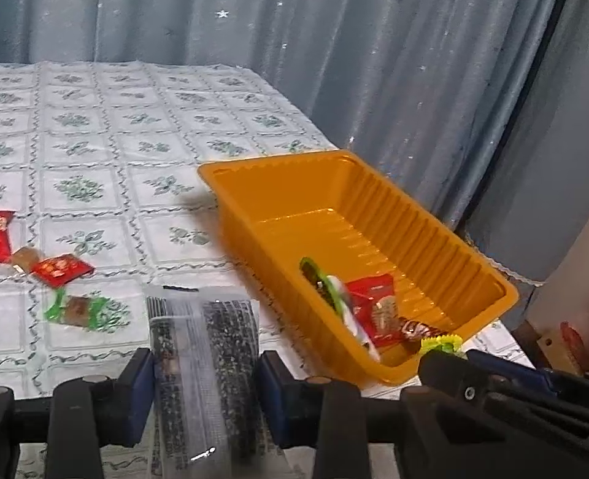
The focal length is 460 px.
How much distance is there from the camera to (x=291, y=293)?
0.36 metres

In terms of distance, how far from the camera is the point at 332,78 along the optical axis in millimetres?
1126

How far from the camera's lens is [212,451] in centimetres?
12.7

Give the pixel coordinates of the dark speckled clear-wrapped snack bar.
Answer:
(203,358)

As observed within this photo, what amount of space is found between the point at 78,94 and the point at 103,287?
41.8 centimetres

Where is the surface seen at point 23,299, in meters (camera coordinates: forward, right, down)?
(0.319, -0.215, 0.048)

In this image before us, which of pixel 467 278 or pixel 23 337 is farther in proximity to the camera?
pixel 467 278

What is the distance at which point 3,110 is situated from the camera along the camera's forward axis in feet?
1.77

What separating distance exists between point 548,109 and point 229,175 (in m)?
1.12

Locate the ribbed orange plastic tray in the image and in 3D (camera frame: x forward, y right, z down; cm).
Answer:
[454,253], at (45.6, 16.7, 1.3)

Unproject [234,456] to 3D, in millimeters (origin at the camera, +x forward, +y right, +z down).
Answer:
(128, -16, 66)

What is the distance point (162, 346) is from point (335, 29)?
1077 mm

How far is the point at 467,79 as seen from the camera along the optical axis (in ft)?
4.21

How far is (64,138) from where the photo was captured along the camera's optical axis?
20.48 inches

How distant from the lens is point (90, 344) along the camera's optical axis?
31.0cm

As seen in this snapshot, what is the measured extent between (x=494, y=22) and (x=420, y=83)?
12.38 inches

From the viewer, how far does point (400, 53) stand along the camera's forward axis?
117.9 centimetres

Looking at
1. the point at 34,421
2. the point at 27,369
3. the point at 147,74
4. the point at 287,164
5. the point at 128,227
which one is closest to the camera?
the point at 34,421

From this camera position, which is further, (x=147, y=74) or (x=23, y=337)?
(x=147, y=74)
